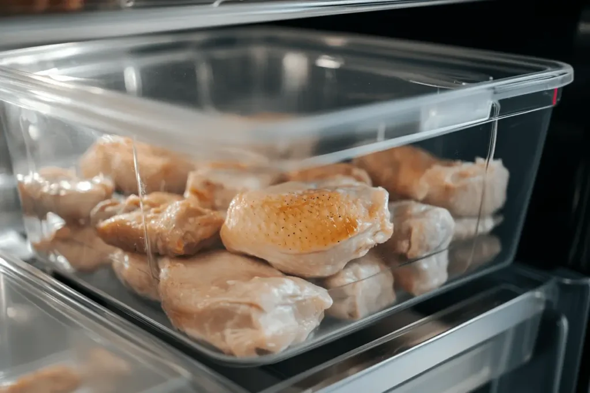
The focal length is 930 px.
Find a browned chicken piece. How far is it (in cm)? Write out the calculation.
Location: (239, 302)
Opposite edges: (159, 286), (321, 319)
Size in pixels = sqrt((321 - 159)^2 + (319 - 286)^2) = 165 px
True size ≈ 8.5 cm
Depth = focal length * true size / size in pixels = 930 * 8.5 / 165 = 47.9 cm
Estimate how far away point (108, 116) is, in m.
0.47
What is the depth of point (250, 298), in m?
0.47
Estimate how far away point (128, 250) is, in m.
0.53
